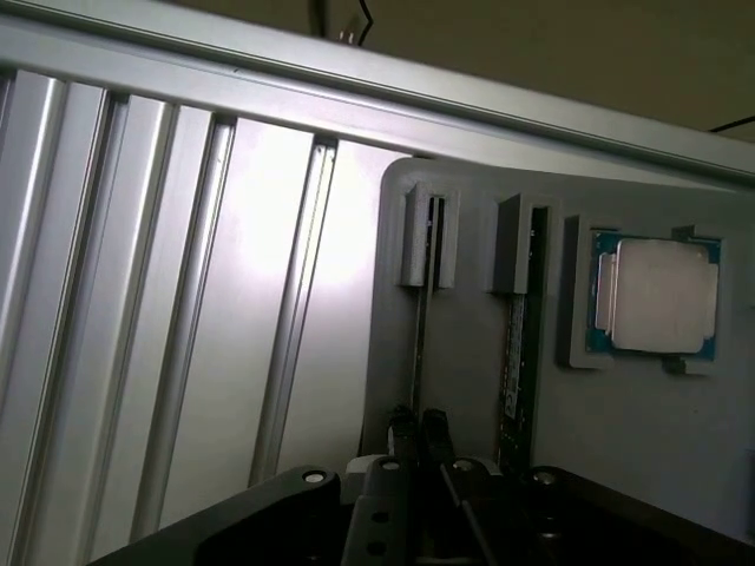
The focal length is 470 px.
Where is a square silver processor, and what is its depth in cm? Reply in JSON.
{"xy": [657, 296], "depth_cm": 17.4}
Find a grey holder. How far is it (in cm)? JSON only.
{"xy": [472, 377], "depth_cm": 17.9}
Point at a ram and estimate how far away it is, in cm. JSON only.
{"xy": [421, 342], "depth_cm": 17.3}
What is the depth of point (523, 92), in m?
0.19
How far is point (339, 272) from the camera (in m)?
0.18
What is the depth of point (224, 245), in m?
0.18
